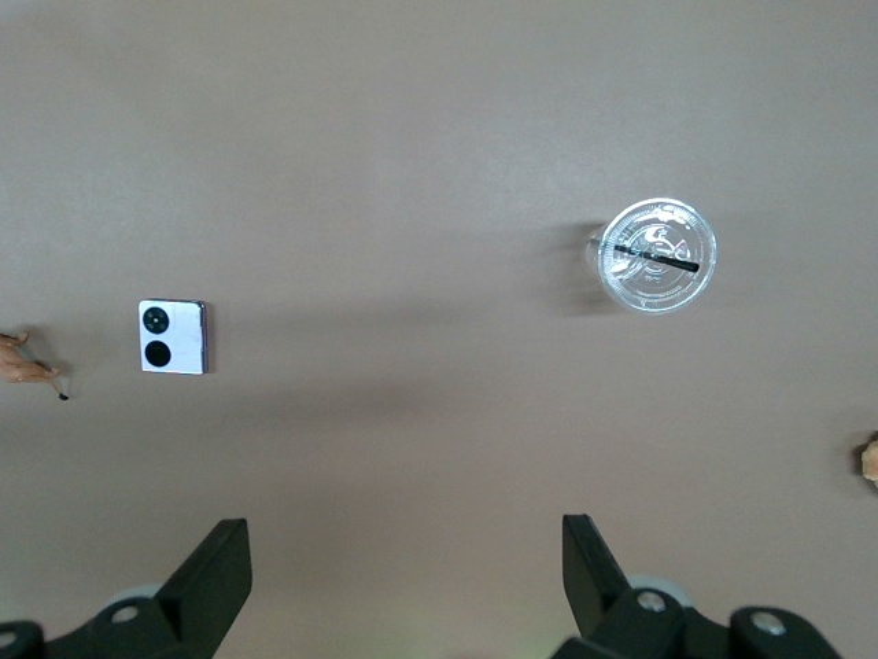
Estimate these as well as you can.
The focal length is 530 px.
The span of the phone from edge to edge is 3 inches.
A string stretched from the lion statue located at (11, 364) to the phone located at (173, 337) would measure 8 inches.
